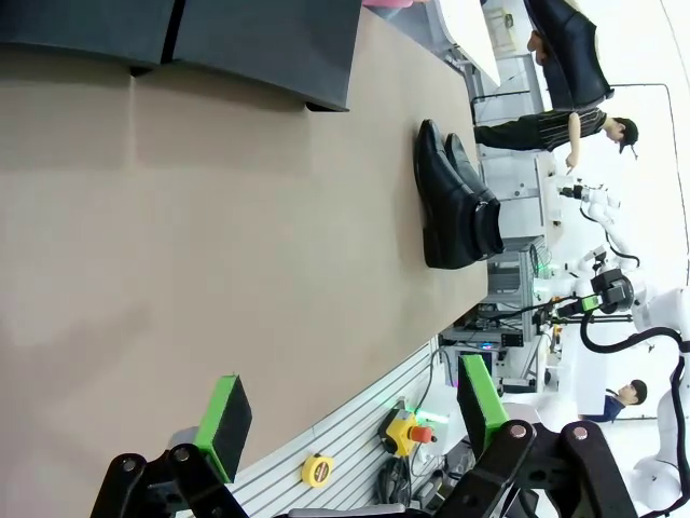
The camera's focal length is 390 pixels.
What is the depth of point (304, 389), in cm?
43.2
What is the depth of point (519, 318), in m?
2.641
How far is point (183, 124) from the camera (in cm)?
31.0
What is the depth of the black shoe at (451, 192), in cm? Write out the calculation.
Real size ~ 9.0 cm
Opposite edges: (420, 196), (470, 190)
Size in pixels = sqrt((470 - 420)**2 + (196 - 190)**2) = 50 px
Distance = focal length * real size / size in pixels = 390 * 9.0 / 50 = 70.2 cm
